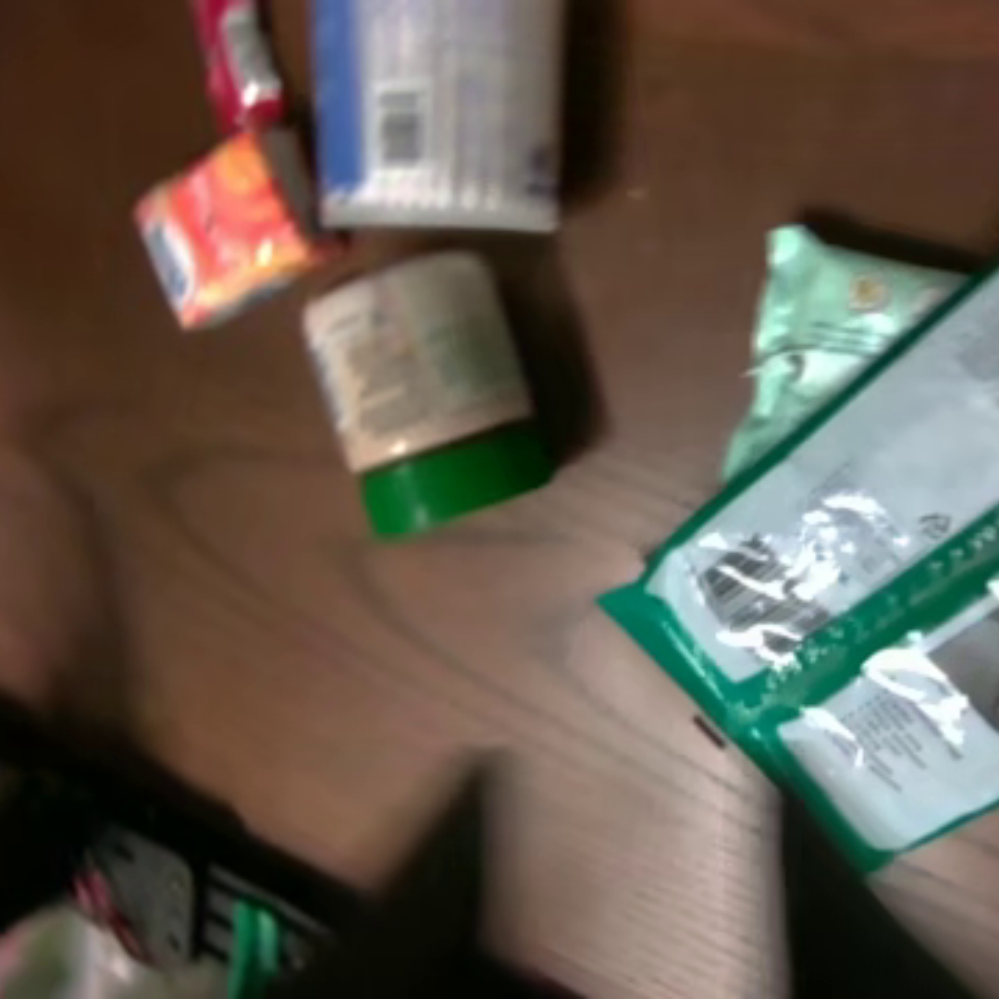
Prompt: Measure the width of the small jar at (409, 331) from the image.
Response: 6.2 centimeters or so.

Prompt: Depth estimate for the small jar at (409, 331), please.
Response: Maybe 28.2 centimeters.

